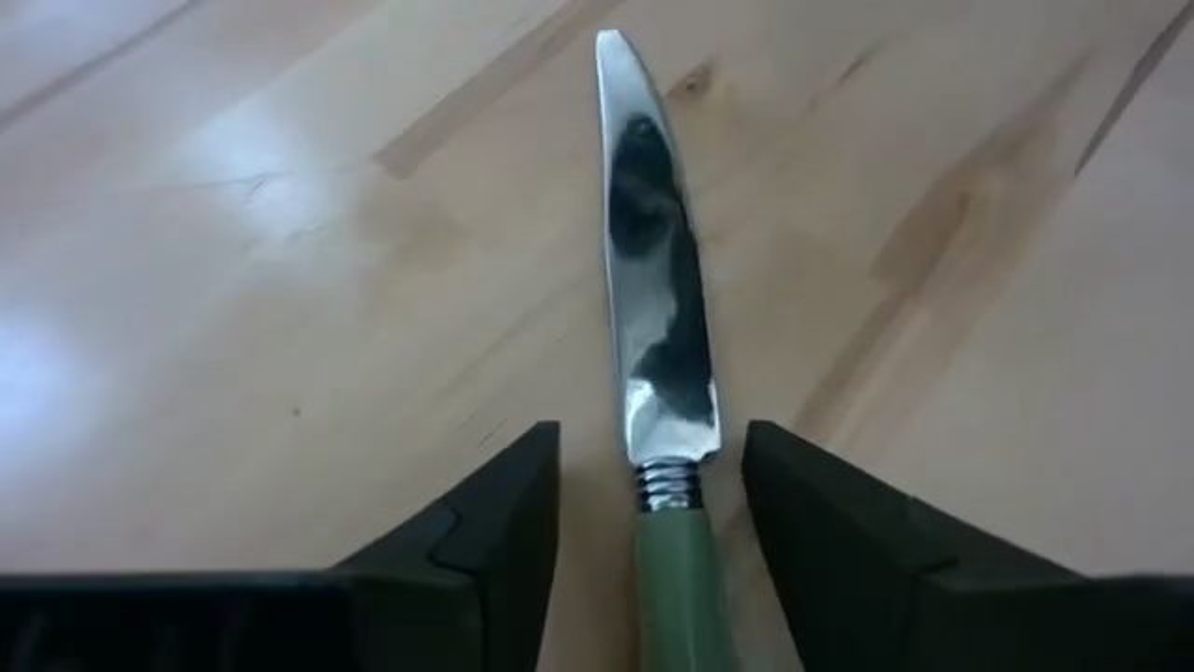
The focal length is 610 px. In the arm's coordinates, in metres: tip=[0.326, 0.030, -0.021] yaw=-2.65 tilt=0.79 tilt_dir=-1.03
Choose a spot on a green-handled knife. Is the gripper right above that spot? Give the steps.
Green-handled knife: pixel (657, 336)
Spot straight below the gripper: (658, 447)
Gap right in the image: about 0.001 m
Gap up in the image: about 0.017 m
Image right, in the arm's axes = (cos(yaw), sin(yaw)) = (cos(-2.65), sin(-2.65)) = (-0.882, -0.472)
Image up, in the arm's axes = (-sin(yaw), cos(yaw)) = (0.472, -0.882)
Move = gap right * image right + gap up * image up = 0.001 * (-0.882, -0.472) + 0.017 * (0.472, -0.882) = (0.007, -0.015) m
Target = tip + move = (0.326, 0.030) + (0.007, -0.015) = (0.333, 0.015) m
Distance to move = sqrt(0.007^2 + (-0.015)^2) = 0.017 m
Lined up (within 0.02 m)? 0.017 < 0.02, so yes
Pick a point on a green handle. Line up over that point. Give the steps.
Green handle: pixel (676, 579)
Spot straight below the gripper: (658, 447)
Gap right in the image: about 0.002 m
Gap up in the image: about -0.023 m
Image right, in the arm's axes = (cos(yaw), sin(yaw)) = (cos(-2.65), sin(-2.65)) = (-0.882, -0.472)
Image up, in the arm's axes = (-sin(yaw), cos(yaw)) = (0.472, -0.882)
Move = gap right * image right + gap up * image up = 0.002 * (-0.882, -0.472) + (-0.023) * (0.472, -0.882) = (-0.013, 0.019) m
Target = tip + move = (0.326, 0.030) + (-0.013, 0.019) = (0.313, 0.049) m
Distance to move = sqrt((-0.013)^2 + 0.019^2) = 0.023 m
Already lined up (within 0.02 m)? 0.023 >= 0.02, so no
